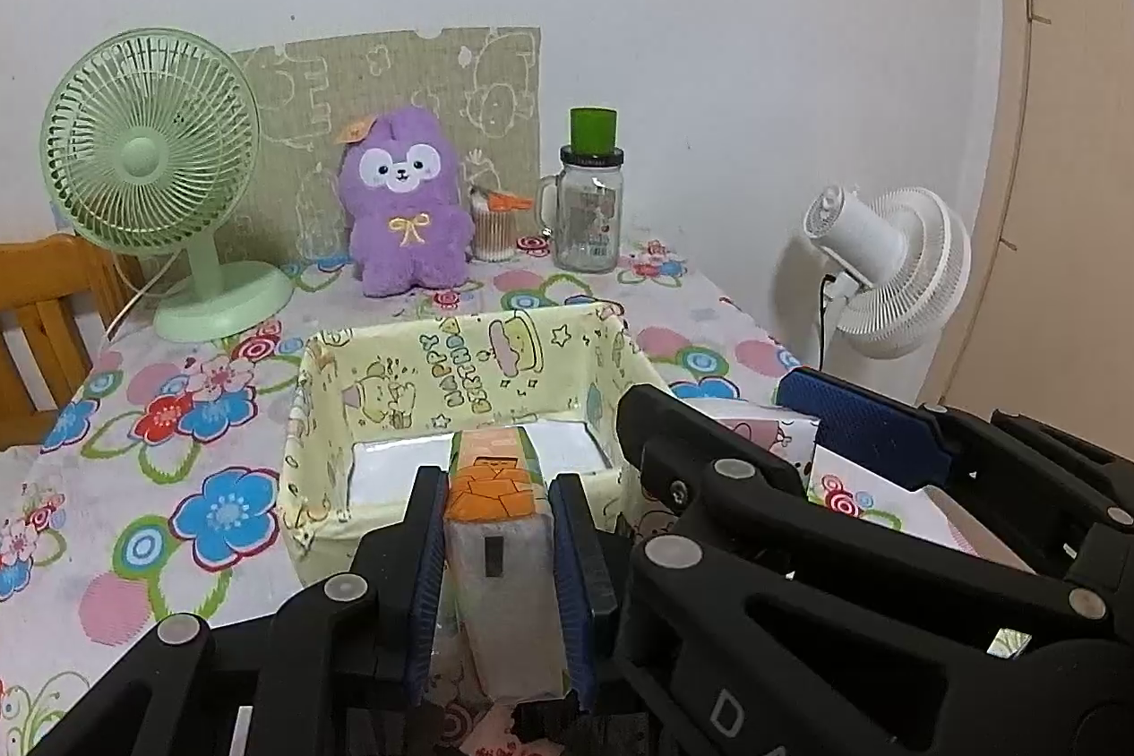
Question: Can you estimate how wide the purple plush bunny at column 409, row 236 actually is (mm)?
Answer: 124 millimeters

